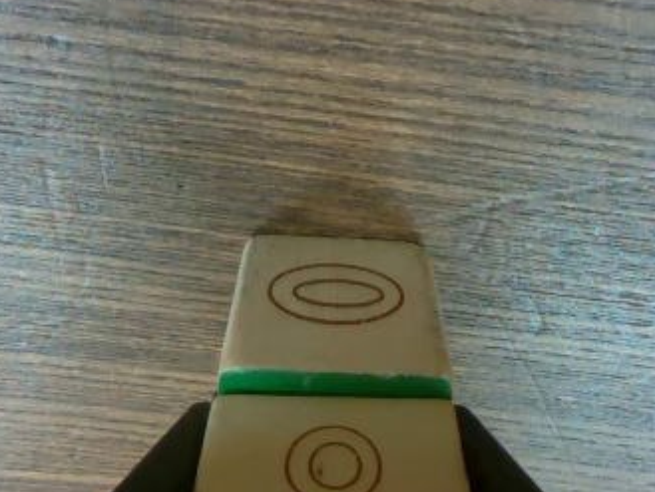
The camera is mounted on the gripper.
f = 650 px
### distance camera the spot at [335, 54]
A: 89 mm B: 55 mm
A

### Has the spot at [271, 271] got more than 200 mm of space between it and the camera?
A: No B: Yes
A

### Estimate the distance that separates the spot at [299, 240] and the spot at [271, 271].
10 mm

